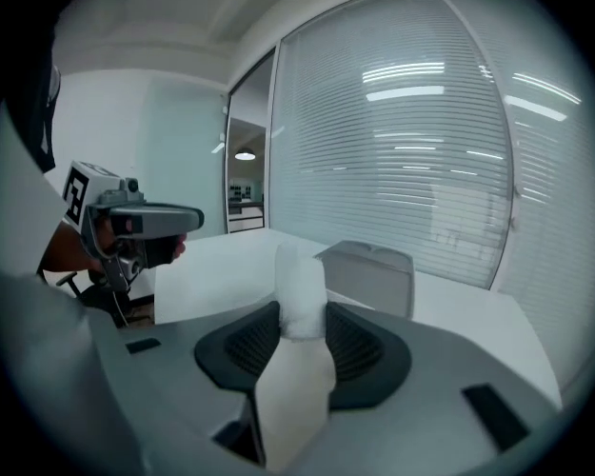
The surface at (298, 118) lies at roughly 24 in from the camera.
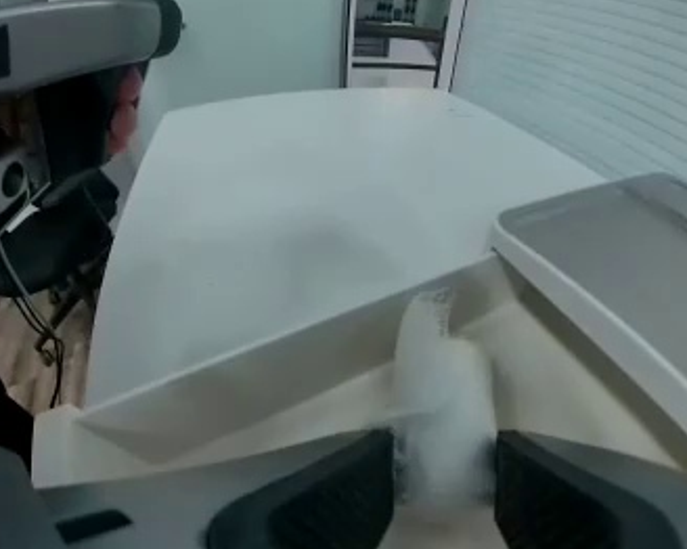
The surface at (334, 154) lies at roughly 15 in from the camera.
